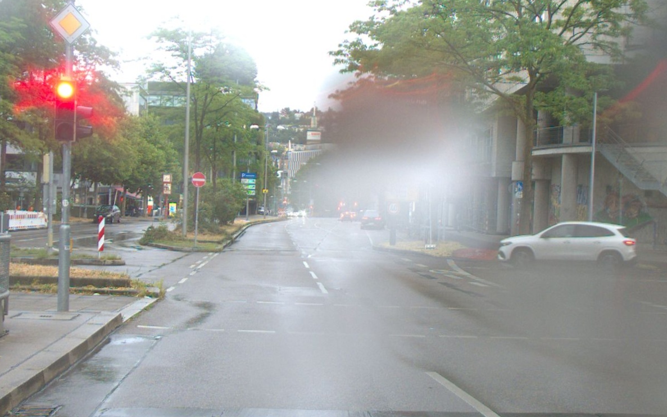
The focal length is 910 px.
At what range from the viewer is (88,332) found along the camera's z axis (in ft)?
34.4

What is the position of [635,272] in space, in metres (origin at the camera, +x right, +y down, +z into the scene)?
(9.45, 1.92, 28.88)

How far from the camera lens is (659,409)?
771cm

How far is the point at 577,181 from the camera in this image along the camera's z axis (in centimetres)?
4682

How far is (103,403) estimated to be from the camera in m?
7.49

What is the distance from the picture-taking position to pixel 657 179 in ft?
136

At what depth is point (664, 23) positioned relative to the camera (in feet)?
141

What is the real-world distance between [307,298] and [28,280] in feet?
17.1

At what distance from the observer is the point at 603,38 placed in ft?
123

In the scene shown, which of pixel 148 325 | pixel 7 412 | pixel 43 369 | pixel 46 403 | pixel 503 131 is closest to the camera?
pixel 7 412

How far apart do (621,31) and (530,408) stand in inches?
1302

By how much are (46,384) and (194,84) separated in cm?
4160

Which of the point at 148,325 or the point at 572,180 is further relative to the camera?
the point at 572,180

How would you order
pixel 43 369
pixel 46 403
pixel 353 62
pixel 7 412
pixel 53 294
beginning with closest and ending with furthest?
pixel 7 412, pixel 46 403, pixel 43 369, pixel 53 294, pixel 353 62

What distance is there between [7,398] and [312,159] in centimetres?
3540

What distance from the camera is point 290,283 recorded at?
20510 mm

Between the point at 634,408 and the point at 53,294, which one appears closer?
the point at 634,408

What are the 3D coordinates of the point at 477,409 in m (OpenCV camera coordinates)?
(1.19, 1.58, 7.56)

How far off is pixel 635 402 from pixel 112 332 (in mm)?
6442

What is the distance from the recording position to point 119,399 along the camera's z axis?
25.2 feet

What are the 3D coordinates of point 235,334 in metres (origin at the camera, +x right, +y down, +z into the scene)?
(-1.29, 1.58, 11.91)

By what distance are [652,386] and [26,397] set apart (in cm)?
574
